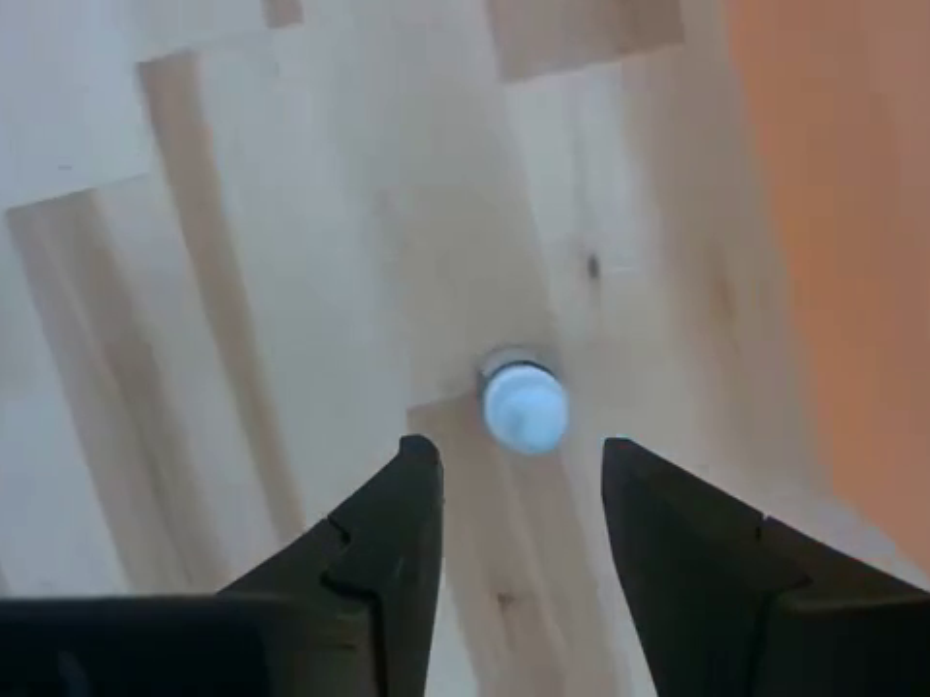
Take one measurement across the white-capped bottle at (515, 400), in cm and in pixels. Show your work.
True size ≈ 1.8 cm
Edge pixels: (481, 400), (566, 400)
Apparent size = 566 - 481 = 85 px
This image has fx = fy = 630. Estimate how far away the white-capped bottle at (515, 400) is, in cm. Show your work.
Distance from the camera = focal length * true size / apparent size = 630 * 1.8 / 85 = 13.3 cm
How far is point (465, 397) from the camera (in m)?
0.166
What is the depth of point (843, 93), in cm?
15.4
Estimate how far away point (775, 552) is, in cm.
6.5
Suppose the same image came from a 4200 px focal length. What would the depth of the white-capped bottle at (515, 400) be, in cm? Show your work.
Distance from the camera = focal length * true size / apparent size = 4200 * 1.8 / 85 = 88.9 cm
